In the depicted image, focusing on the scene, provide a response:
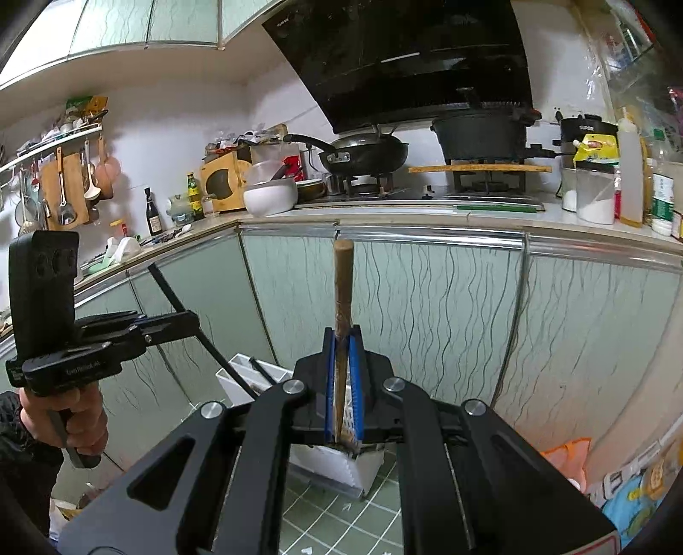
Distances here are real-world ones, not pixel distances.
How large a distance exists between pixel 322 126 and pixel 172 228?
0.918 m

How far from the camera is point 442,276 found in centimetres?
53.5

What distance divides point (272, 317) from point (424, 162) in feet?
2.942

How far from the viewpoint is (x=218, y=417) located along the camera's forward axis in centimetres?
6.2

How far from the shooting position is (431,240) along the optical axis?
1.719 feet

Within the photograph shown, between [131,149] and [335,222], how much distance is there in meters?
1.183

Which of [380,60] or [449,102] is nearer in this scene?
[380,60]

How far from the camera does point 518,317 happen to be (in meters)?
0.443

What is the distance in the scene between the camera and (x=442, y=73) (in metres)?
0.674

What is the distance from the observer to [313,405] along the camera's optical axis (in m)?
0.074

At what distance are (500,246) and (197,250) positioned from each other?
0.876 metres

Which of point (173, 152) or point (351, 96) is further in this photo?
point (173, 152)

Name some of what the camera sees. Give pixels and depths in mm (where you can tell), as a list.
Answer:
- green checked tabletop [342, 521]
- white utensil holder [337, 461]: 249 mm
- brown wooden chopstick [342, 290]

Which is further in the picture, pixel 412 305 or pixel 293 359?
pixel 293 359

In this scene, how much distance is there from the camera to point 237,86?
1.314 metres

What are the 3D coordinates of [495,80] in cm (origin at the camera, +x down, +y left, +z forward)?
(-65.5, -53.3, 58.8)

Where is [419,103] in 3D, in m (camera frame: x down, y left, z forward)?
(-0.664, -0.318, 0.844)

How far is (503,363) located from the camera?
1.639ft
